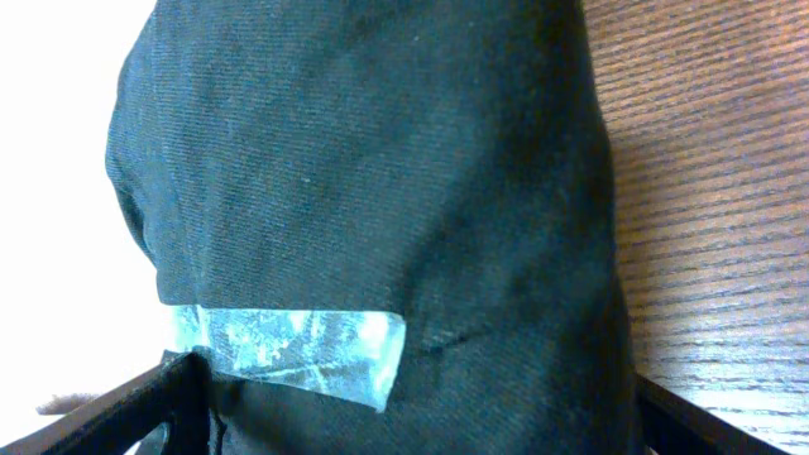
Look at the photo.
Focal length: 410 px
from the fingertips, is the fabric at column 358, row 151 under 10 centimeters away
Yep

